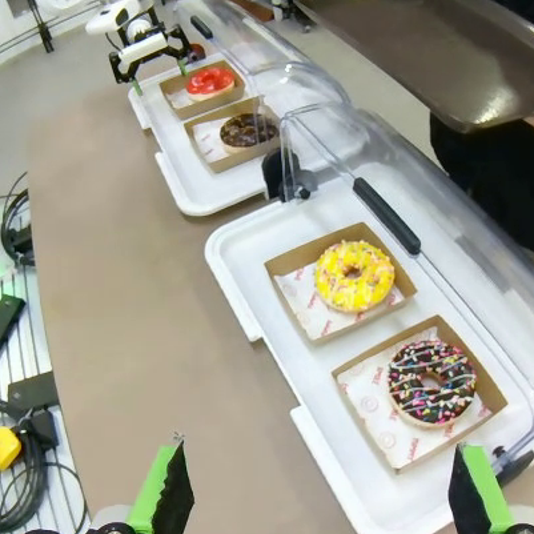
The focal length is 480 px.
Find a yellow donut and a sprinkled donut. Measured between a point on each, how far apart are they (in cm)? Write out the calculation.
Yellow donut: at (356, 274), depth ≈ 56.8 cm
Sprinkled donut: at (430, 408), depth ≈ 46.4 cm
Difference in the image plane ≈ 15.5 cm
Depth difference = 56.8 − 46.4 = 10.4 cm
Straight-line distance = √(difference in the image plane² + depth difference²) = √(15.5² + 10.4²) = 18.7 cm
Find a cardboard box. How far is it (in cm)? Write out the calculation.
Pixel: (320, 322)
Edges: (285, 306), (393, 257)
Apparent span = √((393 − 285)² + (306 − 257)²) = 119 px
Real span ≈ 14.3 cm
Distance = focal length × real span ÷ apparent span = 480 × 14.3 ÷ 119 = 57.7 cm
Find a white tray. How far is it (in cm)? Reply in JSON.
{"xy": [394, 512], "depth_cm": 44.5}
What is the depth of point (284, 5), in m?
2.834
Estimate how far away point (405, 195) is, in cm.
46.7
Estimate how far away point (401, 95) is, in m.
2.266
